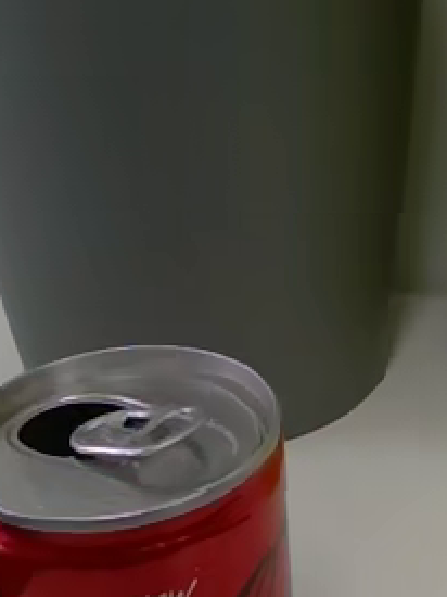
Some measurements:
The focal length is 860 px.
In terms of distance to the camera, between the point at (3, 485) and the point at (285, 226) the larger belongs to the point at (285, 226).
Of the point at (170, 461) and the point at (335, 226), the one in front from the camera's view is the point at (170, 461).
The actual distance between the point at (170, 461) and the point at (159, 83) is close to 6.0 inches.
